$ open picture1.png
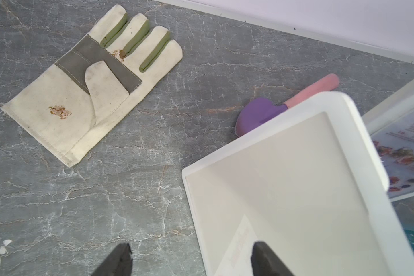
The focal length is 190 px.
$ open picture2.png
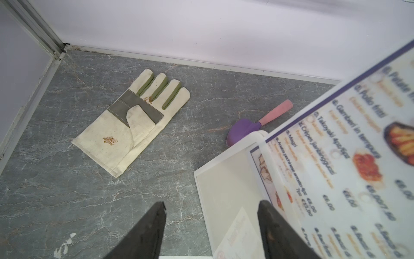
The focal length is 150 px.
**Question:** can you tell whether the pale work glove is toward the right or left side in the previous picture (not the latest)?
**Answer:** Left

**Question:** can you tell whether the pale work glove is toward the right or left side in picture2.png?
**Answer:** Left

